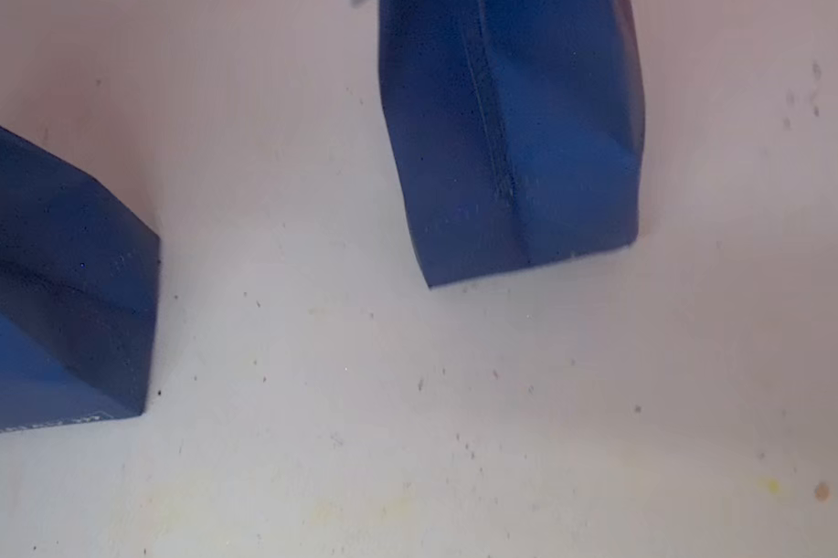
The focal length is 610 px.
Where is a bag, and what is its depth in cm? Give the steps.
Location: (507, 46)
Opposite edges: (379, 26), (632, 26)
Size in the image = 632 − 379 = 253 px
Real size ≈ 9.3 cm
Depth = focal length × real size ÷ size in the image = 610 × 9.3 ÷ 253 = 22.4 cm
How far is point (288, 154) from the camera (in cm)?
40.6
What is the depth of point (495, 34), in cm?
21.7
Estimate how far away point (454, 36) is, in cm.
21.7
